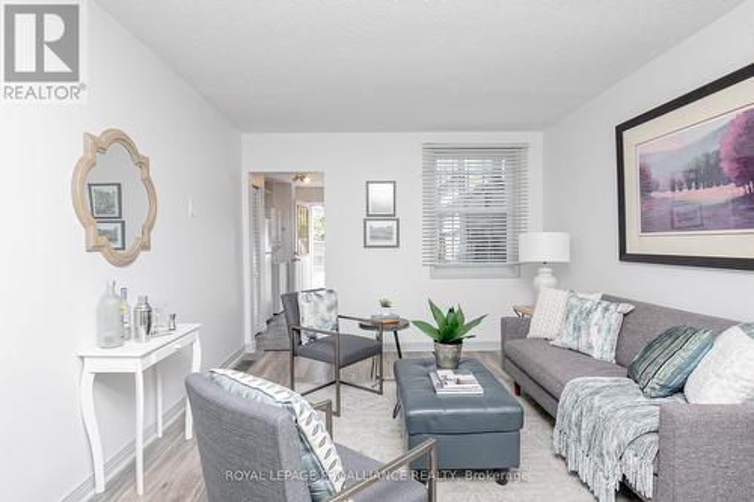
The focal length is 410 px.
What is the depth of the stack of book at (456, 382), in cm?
234.2
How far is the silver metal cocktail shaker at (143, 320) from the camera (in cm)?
228.7
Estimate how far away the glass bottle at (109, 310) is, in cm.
211.5
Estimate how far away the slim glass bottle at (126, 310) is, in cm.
227.1
